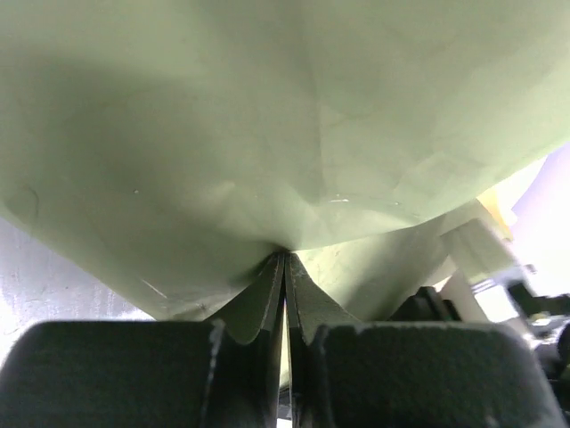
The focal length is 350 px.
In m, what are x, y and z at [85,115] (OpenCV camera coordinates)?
(-0.043, -0.022, 0.075)

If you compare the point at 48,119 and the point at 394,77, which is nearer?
the point at 48,119

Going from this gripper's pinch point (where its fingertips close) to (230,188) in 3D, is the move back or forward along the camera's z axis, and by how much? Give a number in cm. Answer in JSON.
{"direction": "back", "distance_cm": 3.9}

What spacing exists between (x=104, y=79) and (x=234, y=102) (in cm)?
3.3

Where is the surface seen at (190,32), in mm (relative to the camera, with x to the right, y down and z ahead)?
(-22, -43, 80)

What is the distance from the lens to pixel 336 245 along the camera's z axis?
168 millimetres

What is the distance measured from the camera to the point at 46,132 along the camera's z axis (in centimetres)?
7.2

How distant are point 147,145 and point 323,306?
59mm

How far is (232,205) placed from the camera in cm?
11.4

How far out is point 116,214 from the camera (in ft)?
0.296

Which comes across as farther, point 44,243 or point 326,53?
point 326,53

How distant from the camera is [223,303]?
0.430ft

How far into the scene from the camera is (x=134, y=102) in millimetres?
79

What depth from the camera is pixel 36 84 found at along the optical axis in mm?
67

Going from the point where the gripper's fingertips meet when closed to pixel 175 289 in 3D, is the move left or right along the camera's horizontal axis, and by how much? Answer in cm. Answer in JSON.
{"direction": "left", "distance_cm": 3.5}

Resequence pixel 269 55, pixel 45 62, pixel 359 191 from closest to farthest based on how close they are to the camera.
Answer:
pixel 45 62 < pixel 269 55 < pixel 359 191

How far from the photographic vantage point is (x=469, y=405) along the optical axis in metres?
0.029

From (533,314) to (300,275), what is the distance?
0.393 feet

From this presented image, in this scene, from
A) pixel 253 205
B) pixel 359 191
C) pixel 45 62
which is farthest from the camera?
pixel 359 191

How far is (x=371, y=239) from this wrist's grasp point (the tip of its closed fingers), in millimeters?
59

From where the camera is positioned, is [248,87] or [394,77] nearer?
[248,87]

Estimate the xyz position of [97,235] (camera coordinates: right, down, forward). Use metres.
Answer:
(-0.049, 0.004, 0.090)

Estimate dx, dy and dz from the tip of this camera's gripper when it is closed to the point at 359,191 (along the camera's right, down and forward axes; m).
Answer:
(0.033, -0.029, 0.002)

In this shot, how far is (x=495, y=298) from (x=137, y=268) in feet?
0.534

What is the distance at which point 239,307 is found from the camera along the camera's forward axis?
87mm

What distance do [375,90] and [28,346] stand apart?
12.0 centimetres

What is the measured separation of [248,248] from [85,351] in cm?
9.8
